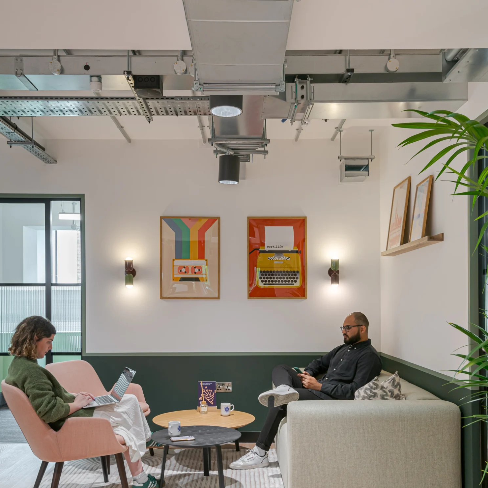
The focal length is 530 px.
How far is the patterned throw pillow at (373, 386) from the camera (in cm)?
372.7
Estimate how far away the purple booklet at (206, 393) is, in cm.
487.9
